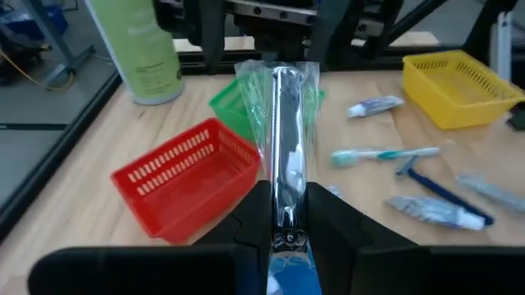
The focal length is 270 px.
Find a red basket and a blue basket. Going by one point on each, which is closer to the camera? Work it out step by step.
Red basket: pixel (186, 180), depth ≈ 36.6 cm
Blue basket: pixel (17, 20), depth ≈ 235.5 cm
Comparison: 36.6 < 235.5
Answer: red basket
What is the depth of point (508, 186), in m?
0.34
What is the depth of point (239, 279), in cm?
4.1
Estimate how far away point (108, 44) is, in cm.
42.4
